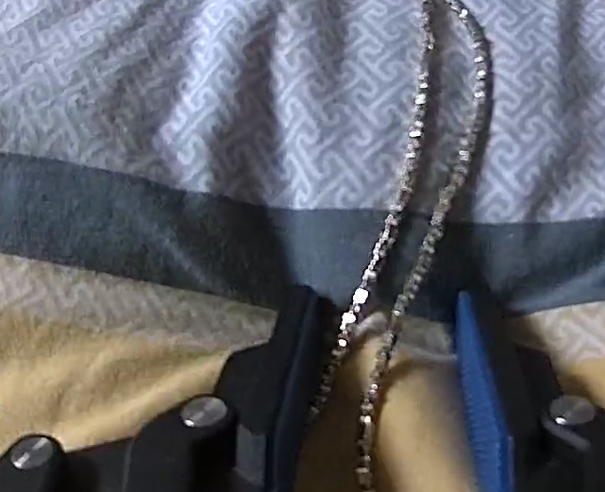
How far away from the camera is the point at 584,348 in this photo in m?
0.095

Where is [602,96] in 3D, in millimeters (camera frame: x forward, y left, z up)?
(123, -72, 35)

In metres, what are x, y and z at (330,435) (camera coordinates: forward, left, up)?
(0.092, -0.004, -0.031)

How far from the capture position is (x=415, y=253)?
10.6cm

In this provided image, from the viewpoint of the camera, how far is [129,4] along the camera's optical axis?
0.141 metres

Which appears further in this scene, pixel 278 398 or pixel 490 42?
pixel 490 42

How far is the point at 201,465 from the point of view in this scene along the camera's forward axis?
76mm

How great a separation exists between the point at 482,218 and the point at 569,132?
0.108 ft

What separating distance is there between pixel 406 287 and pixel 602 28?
0.314 feet

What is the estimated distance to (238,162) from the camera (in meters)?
0.114

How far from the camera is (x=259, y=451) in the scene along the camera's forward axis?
78 mm

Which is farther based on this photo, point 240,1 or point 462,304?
point 240,1

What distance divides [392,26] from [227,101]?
0.046 metres

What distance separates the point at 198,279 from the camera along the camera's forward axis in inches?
4.10

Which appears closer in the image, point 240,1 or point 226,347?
point 226,347

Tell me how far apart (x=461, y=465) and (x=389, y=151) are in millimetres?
64

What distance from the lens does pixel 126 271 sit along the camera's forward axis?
10.5 centimetres

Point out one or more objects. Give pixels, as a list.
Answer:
- silver chain necklace (446,120)
